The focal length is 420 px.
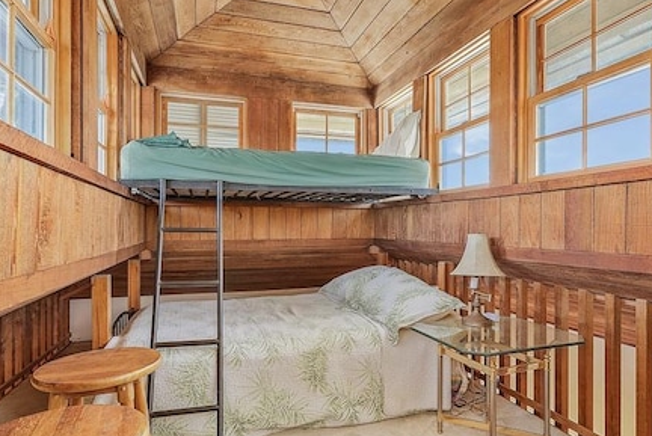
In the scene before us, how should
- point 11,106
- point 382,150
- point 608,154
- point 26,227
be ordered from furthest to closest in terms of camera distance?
1. point 382,150
2. point 608,154
3. point 11,106
4. point 26,227

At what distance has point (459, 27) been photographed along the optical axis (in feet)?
9.50

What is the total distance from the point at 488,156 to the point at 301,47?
2.02 meters

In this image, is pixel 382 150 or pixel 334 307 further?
pixel 382 150

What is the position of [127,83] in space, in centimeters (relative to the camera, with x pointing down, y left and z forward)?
(-96, 142, 312)

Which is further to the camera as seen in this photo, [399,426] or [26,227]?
[399,426]

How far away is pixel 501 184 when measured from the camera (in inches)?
98.7

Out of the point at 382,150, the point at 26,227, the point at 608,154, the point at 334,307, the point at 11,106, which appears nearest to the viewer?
the point at 26,227

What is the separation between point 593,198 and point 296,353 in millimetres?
1649

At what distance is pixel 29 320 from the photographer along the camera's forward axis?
9.76 feet

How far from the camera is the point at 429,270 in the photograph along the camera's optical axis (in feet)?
10.5

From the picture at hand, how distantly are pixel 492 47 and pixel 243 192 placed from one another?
1.88 meters

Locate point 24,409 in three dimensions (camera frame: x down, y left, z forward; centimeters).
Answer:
(111, 173, 243)

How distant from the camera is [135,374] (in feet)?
4.47

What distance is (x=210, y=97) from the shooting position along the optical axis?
3.85 m

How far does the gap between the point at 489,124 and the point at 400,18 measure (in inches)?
48.6

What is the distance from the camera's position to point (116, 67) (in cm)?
292

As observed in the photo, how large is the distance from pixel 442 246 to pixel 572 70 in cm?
136

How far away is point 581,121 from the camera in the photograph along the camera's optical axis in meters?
2.14

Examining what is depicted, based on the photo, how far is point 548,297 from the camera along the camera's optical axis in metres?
2.23

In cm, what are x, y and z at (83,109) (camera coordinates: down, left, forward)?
(-50, 112, 201)

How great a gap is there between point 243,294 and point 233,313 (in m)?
1.28
